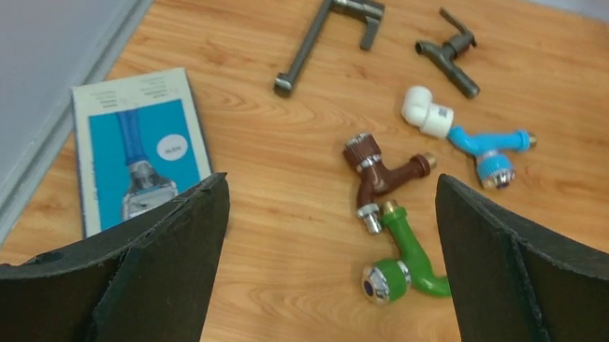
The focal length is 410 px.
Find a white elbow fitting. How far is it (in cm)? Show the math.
Location: (428, 116)
Endpoints: (405, 96), (449, 128)
Size in pixels = sqrt((449 - 405)^2 + (128 - 96)^2) = 54 px
Actual size ≈ 6.3 cm
Depth = focal length * actual size / size in pixels = 410 * 6.3 / 54 = 47.8 cm
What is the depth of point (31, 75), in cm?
41.7
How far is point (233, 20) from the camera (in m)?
0.54
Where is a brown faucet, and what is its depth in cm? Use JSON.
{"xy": [382, 179], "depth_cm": 42.6}
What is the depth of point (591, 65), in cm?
61.6
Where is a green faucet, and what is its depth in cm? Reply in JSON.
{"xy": [390, 275], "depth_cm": 36.0}
